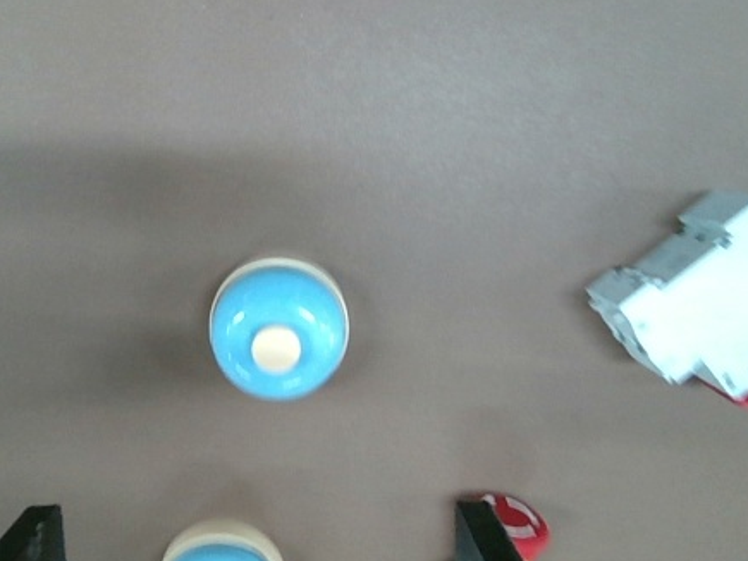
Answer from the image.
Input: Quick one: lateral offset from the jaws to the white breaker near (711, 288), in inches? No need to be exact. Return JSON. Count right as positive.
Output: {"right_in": 7}
